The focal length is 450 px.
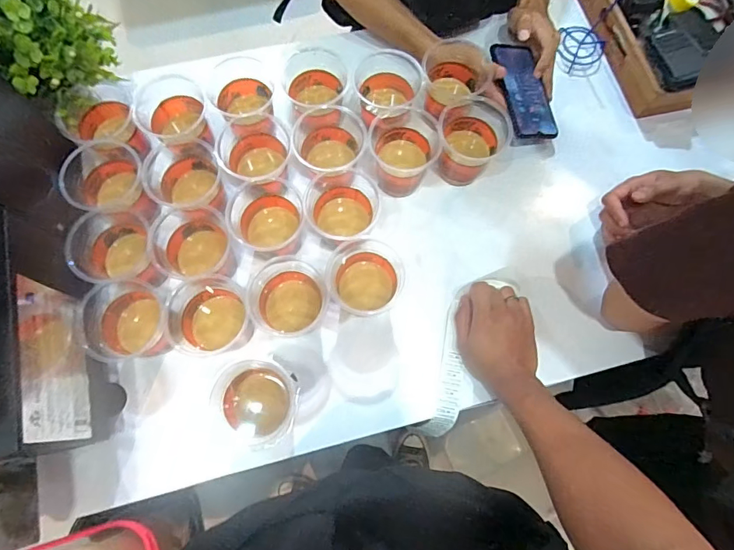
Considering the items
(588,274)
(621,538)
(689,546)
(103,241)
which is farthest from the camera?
(588,274)

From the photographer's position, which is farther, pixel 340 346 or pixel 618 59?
pixel 618 59

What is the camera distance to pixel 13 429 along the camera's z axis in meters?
0.366

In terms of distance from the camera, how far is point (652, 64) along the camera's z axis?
2.148ft

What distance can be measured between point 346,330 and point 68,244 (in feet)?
1.110

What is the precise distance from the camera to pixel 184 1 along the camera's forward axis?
7.103ft

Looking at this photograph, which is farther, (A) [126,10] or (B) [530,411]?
(A) [126,10]

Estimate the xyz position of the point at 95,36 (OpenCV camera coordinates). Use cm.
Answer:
(-34.7, -30.5, 57.1)

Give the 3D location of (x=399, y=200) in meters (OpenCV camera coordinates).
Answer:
(0.046, -0.106, 0.638)

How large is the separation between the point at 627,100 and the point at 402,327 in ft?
1.678

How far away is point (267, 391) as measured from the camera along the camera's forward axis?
0.545 m

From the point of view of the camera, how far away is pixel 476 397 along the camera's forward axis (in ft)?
1.867

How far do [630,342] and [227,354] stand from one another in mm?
529

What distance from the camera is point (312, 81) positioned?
624mm

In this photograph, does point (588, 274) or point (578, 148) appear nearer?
point (588, 274)

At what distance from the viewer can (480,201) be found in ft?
2.109

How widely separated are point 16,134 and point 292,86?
335 mm

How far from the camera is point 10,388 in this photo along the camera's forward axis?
375 millimetres

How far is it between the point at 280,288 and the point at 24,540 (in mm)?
364

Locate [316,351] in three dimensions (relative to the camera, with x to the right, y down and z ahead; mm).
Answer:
(-64, 99, 575)

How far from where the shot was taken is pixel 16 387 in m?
0.376

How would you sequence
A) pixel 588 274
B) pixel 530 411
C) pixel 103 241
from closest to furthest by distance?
pixel 530 411, pixel 103 241, pixel 588 274

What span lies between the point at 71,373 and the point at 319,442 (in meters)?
0.278
